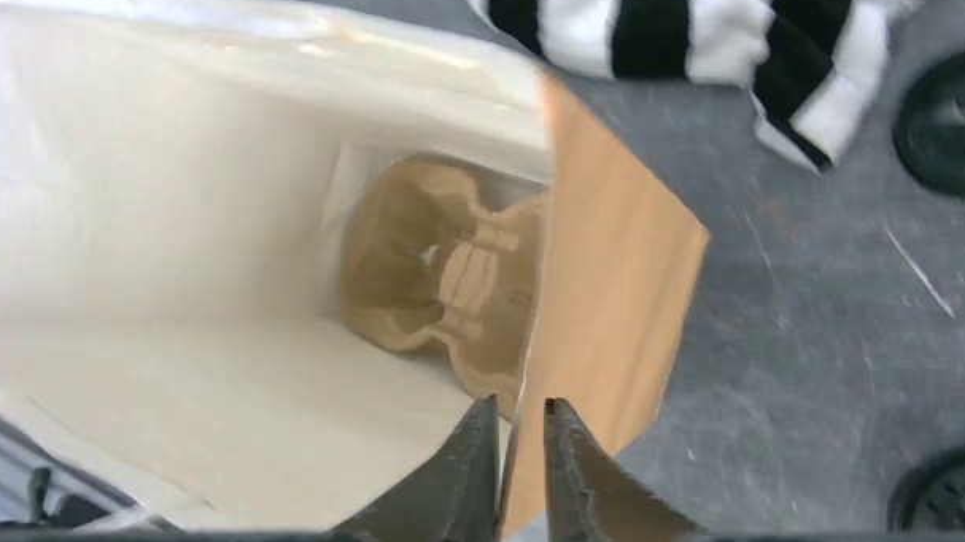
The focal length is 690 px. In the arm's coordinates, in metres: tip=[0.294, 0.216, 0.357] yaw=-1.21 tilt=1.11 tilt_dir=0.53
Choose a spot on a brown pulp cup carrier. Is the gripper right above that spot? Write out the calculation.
Brown pulp cup carrier: pixel (439, 256)
Where the gripper would land: (686, 450)
Error right in the picture ≈ -0.120 m
Error up in the picture ≈ 0.107 m
Picture right, in the arm's axes = (cos(yaw), sin(yaw)) = (cos(-1.21), sin(-1.21)) = (0.353, -0.936)
Picture up, in the arm's axes = (-sin(yaw), cos(yaw)) = (0.936, 0.353)
Move = error right × picture right + error up × picture up = -0.120 × (0.353, -0.936) + 0.107 × (0.936, 0.353) = (0.058, 0.150) m
Goal = tip + move = (0.294, 0.216) + (0.058, 0.150) = (0.352, 0.366) m
Length of the move = √(0.058² + 0.150²) = 0.161 m
Lined up (within 0.02 m)? 0.161 ≥ 0.02, so no
